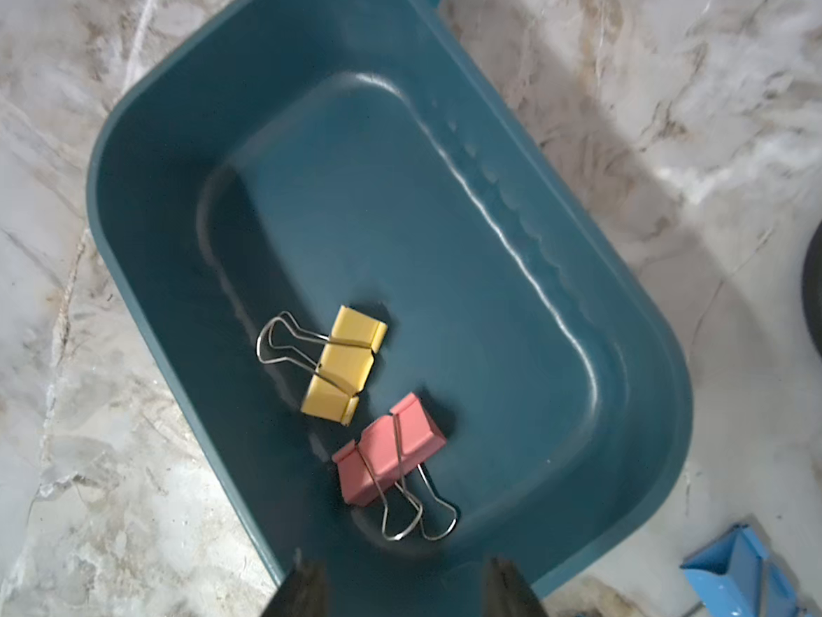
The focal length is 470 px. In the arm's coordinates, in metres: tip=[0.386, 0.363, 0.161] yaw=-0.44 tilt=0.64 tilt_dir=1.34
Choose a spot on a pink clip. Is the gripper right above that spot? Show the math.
Pink clip: pixel (384, 448)
Going straight down, the gripper lands at: (450, 475)
Offset right in the picture ≈ -0.030 m
Offset up in the picture ≈ 0.012 m
Picture right, in the arm's axes = (cos(yaw), sin(yaw)) = (cos(-0.44), sin(-0.44)) = (0.905, -0.426)
Picture up, in the arm's axes = (-sin(yaw), cos(yaw)) = (0.426, 0.905)
Move = offset right × picture right + offset up × picture up = -0.030 × (0.905, -0.426) + 0.012 × (0.426, 0.905) = (-0.022, 0.024) m
Target = tip + move = (0.386, 0.363) + (-0.022, 0.024) = (0.364, 0.387) m
Distance to move = √((-0.022)² + 0.024²) = 0.033 m
Lined up (within 0.02 m)? 0.033 ≥ 0.02, so no
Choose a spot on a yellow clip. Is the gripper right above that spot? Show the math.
Yellow clip: pixel (344, 361)
Going straight down, the gripper lands at: (450, 475)
Offset right in the picture ≈ -0.050 m
Offset up in the picture ≈ 0.049 m
Picture right, in the arm's axes = (cos(yaw), sin(yaw)) = (cos(-0.44), sin(-0.44)) = (0.905, -0.426)
Picture up, in the arm's axes = (-sin(yaw), cos(yaw)) = (0.426, 0.905)
Move = offset right × picture right + offset up × picture up = -0.050 × (0.905, -0.426) + 0.049 × (0.426, 0.905) = (-0.024, 0.066) m
Target = tip + move = (0.386, 0.363) + (-0.024, 0.066) = (0.362, 0.429) m
Distance to move = √((-0.024)² + 0.066²) = 0.070 m
Lined up (within 0.02 m)? 0.070 ≥ 0.02, so no
